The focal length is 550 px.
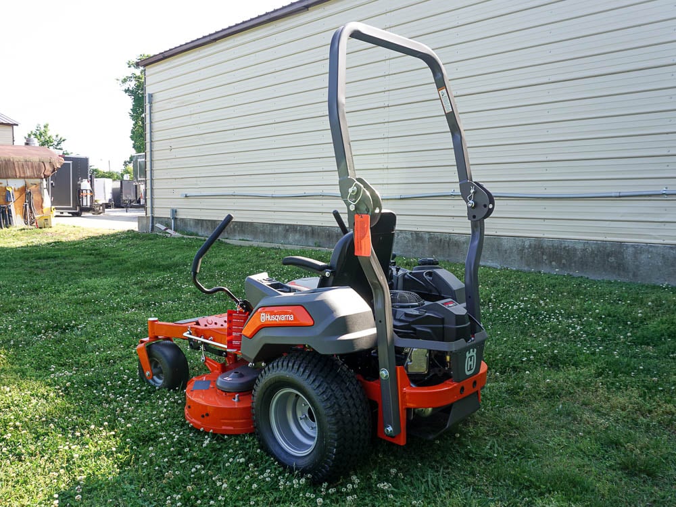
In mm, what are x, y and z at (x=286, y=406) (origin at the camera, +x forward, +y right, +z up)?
(3207, -302, -895)

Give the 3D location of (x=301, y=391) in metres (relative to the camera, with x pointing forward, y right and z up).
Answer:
(2.92, -0.20, -0.74)

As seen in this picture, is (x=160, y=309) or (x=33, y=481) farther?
(x=160, y=309)

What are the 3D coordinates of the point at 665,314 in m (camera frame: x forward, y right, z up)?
(5.55, 3.31, -0.61)

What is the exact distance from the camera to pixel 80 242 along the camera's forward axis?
45.2 feet

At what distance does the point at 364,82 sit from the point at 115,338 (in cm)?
660

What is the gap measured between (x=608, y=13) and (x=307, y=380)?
690 cm

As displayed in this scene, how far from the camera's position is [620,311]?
566cm

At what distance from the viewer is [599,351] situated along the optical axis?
15.9 feet

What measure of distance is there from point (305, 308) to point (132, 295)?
5402mm

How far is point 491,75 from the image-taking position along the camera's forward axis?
329 inches

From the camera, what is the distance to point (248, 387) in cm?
347

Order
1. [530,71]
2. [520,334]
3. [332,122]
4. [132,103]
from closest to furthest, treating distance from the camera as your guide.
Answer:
[332,122] < [520,334] < [530,71] < [132,103]

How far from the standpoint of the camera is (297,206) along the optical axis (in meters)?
11.6

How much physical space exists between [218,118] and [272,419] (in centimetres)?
1124

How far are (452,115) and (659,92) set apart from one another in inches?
195

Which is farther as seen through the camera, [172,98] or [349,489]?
[172,98]

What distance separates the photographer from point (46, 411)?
388 cm

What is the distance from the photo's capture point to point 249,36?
12.4m

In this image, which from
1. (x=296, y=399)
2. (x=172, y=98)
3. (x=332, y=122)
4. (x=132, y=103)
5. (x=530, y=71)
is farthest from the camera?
(x=132, y=103)

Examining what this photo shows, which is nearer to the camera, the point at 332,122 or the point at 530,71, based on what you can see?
the point at 332,122

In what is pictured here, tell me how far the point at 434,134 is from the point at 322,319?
269 inches

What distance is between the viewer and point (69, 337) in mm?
5699
